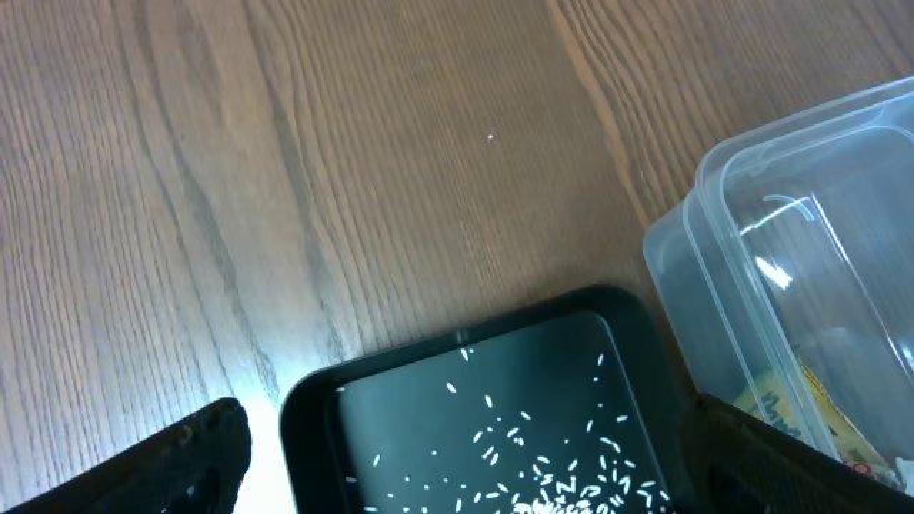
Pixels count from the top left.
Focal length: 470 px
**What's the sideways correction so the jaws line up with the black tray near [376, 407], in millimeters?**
left by 46 millimeters

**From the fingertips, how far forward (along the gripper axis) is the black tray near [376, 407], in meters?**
~0.124 meters

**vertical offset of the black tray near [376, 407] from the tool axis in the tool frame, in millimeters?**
down by 115 millimeters

